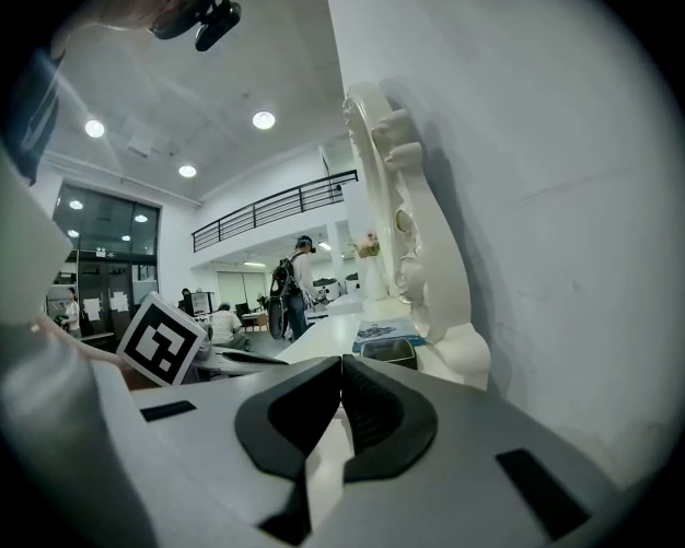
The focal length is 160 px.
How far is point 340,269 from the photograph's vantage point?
145.11 inches

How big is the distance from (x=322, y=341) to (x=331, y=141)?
5.094 m

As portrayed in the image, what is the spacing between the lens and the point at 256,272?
5345 millimetres

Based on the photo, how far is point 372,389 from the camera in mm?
70

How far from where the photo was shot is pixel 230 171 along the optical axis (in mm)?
4142

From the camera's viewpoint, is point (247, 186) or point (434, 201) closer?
point (434, 201)

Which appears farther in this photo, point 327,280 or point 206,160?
point 206,160

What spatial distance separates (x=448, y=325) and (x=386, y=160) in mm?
206

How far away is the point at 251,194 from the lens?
4316 mm

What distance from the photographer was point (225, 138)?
3.135m

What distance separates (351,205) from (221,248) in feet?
15.757

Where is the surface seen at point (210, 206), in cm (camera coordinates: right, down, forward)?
(-464.3, -240.0, 468.1)

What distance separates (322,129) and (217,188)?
4.076 metres

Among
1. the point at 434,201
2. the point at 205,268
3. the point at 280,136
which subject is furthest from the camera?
the point at 205,268

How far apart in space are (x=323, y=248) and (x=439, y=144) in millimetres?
4666

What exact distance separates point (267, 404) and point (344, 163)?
483.8cm

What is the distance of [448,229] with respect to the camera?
0.154m

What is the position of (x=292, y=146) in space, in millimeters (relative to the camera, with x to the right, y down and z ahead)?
(-1382, -3566, 3828)

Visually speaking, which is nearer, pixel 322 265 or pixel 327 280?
pixel 327 280

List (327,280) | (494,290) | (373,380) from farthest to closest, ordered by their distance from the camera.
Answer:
(327,280)
(494,290)
(373,380)

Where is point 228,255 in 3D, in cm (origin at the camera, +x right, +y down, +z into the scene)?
(-348.9, -57.2, 445.0)

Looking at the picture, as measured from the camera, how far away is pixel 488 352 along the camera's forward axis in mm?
105

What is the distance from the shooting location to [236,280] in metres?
4.976
